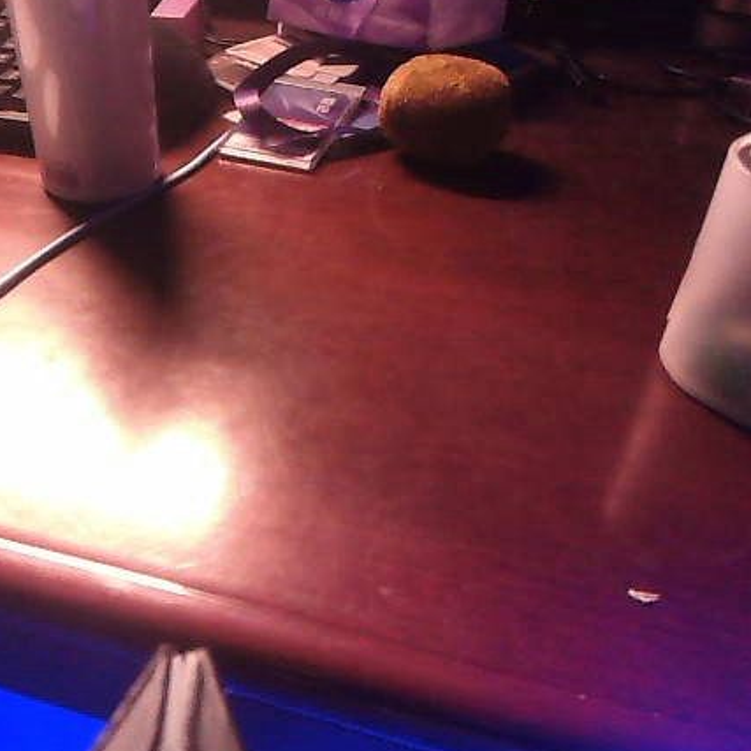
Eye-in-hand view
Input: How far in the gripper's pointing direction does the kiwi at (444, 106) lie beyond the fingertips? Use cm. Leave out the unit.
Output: 36.2
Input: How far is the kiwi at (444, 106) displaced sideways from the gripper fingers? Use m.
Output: right: 0.101
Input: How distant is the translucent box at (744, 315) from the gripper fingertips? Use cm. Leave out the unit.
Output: 23.8
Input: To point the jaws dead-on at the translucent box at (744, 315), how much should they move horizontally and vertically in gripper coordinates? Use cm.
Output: right: 16.4, then down: 3.9
